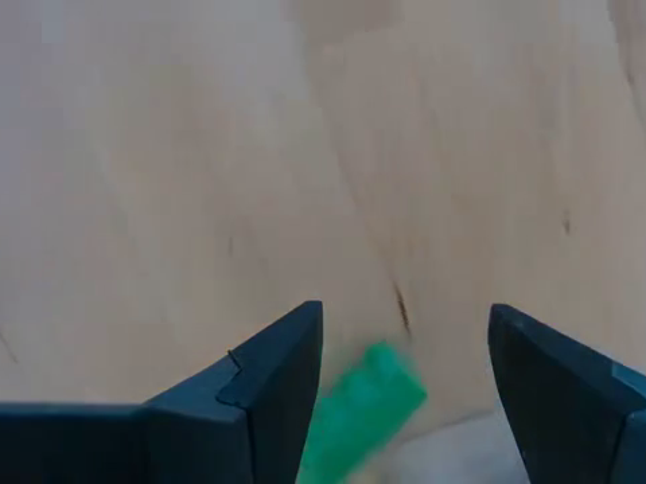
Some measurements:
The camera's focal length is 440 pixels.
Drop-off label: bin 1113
Operator: So how far away from us is the point at column 37, row 65 in this picture? Roughly is fine.
Robot: About 21 centimetres.
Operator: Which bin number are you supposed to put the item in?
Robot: bin 1113
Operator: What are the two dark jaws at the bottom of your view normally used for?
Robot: gripping and holding objects
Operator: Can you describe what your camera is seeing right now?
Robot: A blurry green block and part of a whitish object sit on a pale wooden surface, with two dark gripper fingers reaching in from the bottom corners.
Operator: please estimate depth for the loose green block at column 365, row 402
Roughly is fine.
Robot: About 20 centimetres.
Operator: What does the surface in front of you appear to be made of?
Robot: It appears to be made of light-coloured wood.
